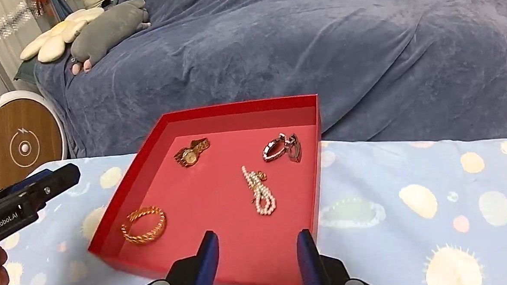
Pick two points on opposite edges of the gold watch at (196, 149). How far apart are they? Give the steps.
Physical size ≈ 5.4 cm
Endpoints: (178, 163), (208, 141)
Apparent size = √((208 - 178)² + (163 - 141)²) = 37 px
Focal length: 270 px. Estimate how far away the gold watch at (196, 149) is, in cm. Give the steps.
Distance from the camera = focal length × physical size / apparent size = 270 × 5.4 / 37 = 39.4 cm
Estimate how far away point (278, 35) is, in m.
0.675
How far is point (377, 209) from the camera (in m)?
0.250
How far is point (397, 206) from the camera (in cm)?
24.6
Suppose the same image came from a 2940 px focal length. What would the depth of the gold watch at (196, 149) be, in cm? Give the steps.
Distance from the camera = focal length × physical size / apparent size = 2940 × 5.4 / 37 = 429.1 cm
